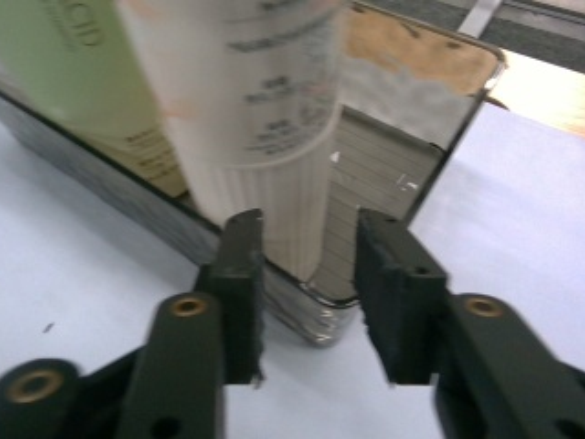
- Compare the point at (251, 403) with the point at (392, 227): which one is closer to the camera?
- The point at (392, 227)
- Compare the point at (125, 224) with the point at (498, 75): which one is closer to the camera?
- The point at (498, 75)
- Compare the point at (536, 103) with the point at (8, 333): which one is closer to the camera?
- The point at (8, 333)
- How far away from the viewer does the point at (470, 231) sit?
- 9.1 in
